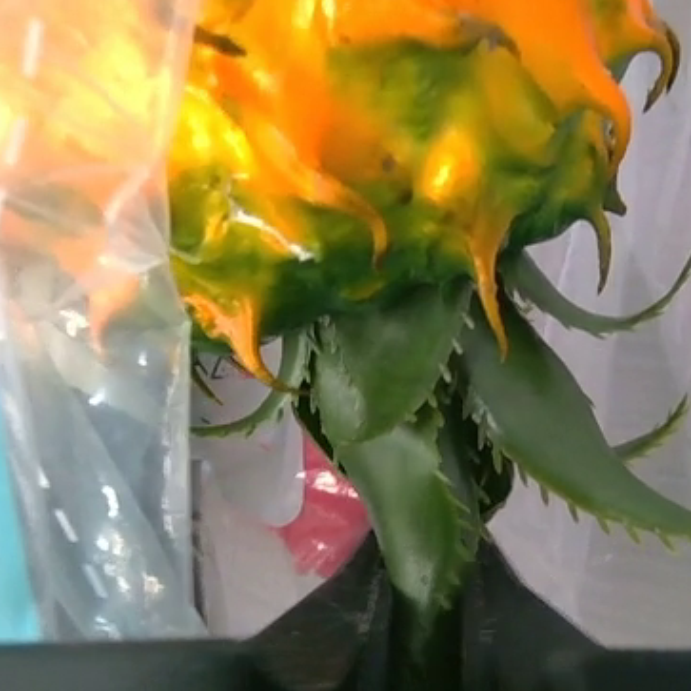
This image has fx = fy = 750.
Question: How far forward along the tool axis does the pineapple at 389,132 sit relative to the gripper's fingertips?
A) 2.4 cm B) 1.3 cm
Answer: A

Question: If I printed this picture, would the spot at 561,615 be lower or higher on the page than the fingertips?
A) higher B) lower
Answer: B

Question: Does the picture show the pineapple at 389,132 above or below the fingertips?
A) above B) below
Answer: A

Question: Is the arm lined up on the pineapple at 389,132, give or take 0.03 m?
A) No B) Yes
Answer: A

